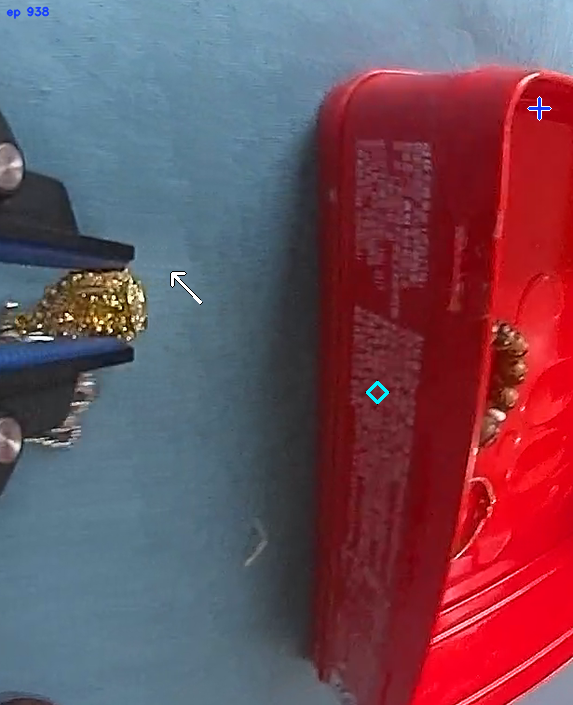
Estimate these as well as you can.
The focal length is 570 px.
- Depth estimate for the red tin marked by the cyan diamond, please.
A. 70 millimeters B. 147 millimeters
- B.
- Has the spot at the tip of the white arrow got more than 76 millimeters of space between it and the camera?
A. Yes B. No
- A.
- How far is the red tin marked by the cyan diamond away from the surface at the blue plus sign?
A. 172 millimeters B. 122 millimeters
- B.
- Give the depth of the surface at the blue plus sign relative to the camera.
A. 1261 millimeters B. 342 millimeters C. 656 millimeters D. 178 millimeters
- D.
